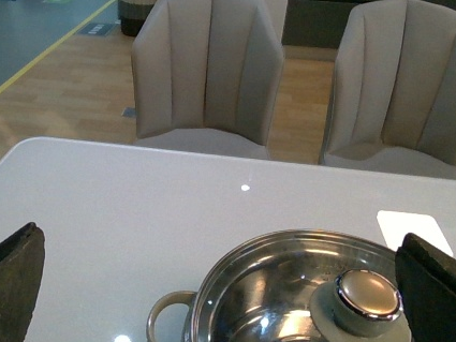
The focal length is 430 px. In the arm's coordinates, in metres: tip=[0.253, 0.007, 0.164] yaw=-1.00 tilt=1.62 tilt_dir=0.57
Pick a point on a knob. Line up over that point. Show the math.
Knob: pixel (366, 296)
Where the gripper would land: below the image
Gap right in the image: about 0.126 m
Gap up in the image: about 0.134 m
Image right, in the arm's axes = (cos(yaw), sin(yaw)) = (cos(-1.00), sin(-1.00)) = (0.540, -0.841)
Image up, in the arm's axes = (-sin(yaw), cos(yaw)) = (0.841, 0.540)
Move = gap right * image right + gap up * image up = 0.126 * (0.540, -0.841) + 0.134 * (0.841, 0.540) = (0.181, -0.034) m
New position = tip + move = (0.253, 0.007) + (0.181, -0.034) = (0.434, -0.027) m
Length of the move = sqrt(0.181^2 + (-0.034)^2) = 0.184 m
Lined up already (within 0.02 m)? 0.184 >= 0.02, so no
